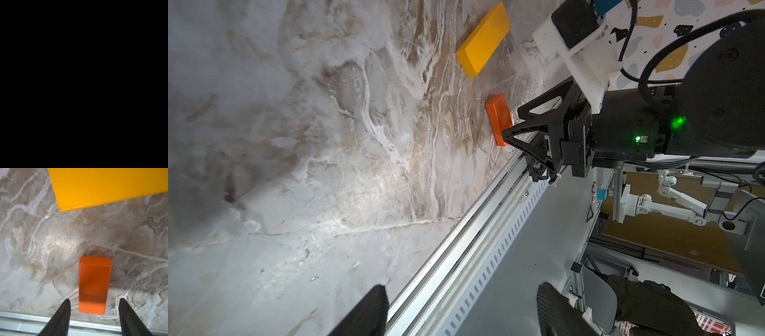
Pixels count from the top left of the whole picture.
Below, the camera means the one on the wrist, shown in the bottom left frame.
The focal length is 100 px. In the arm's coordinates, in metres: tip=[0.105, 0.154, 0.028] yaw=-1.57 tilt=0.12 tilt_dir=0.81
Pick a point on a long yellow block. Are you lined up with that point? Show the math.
Long yellow block: pixel (120, 184)
Where the gripper would land: (96, 299)
Gap right in the picture ~ 0.016 m
Gap up in the picture ~ 0.094 m
Picture right, in the arm's axes = (cos(yaw), sin(yaw)) = (cos(-1.57), sin(-1.57)) = (0.001, -1.000)
Picture up, in the arm's axes = (-sin(yaw), cos(yaw)) = (1.000, 0.001)
Move = gap right * picture right + gap up * picture up = 0.016 * (0.001, -1.000) + 0.094 * (1.000, 0.001) = (0.094, -0.016) m
New position = tip + move = (0.105, 0.154) + (0.094, -0.016) = (0.199, 0.138) m
Distance to move = sqrt(0.094**2 + (-0.016)**2) = 0.095 m
Lined up (within 0.02 m)? 0.095 >= 0.02, so no
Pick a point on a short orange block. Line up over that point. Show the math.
Short orange block: pixel (94, 283)
Where the gripper would land: (96, 299)
Gap right in the picture ~ -0.001 m
Gap up in the picture ~ 0.018 m
Picture right, in the arm's axes = (cos(yaw), sin(yaw)) = (cos(-1.57), sin(-1.57)) = (0.001, -1.000)
Picture up, in the arm's axes = (-sin(yaw), cos(yaw)) = (1.000, 0.001)
Move = gap right * picture right + gap up * picture up = -0.001 * (0.001, -1.000) + 0.018 * (1.000, 0.001) = (0.018, 0.001) m
New position = tip + move = (0.105, 0.154) + (0.018, 0.001) = (0.123, 0.155) m
Distance to move = sqrt(0.018**2 + 0.001**2) = 0.018 m
Lined up before the move (within 0.02 m)? 0.018 < 0.02, so yes
